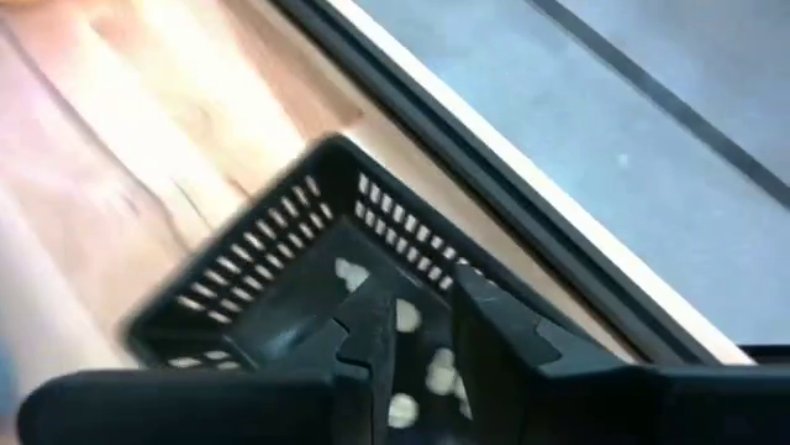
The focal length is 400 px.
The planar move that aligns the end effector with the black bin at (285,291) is 6 centimeters to the left and 5 centimeters down.
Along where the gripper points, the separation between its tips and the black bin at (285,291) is 7 centimeters.
